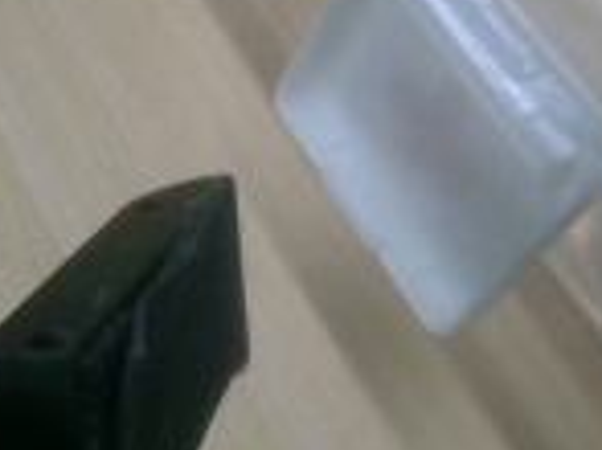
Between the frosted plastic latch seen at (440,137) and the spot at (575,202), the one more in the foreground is the spot at (575,202).
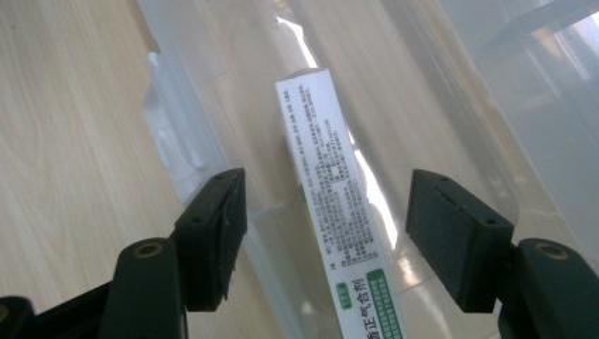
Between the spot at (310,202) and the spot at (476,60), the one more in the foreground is the spot at (310,202).
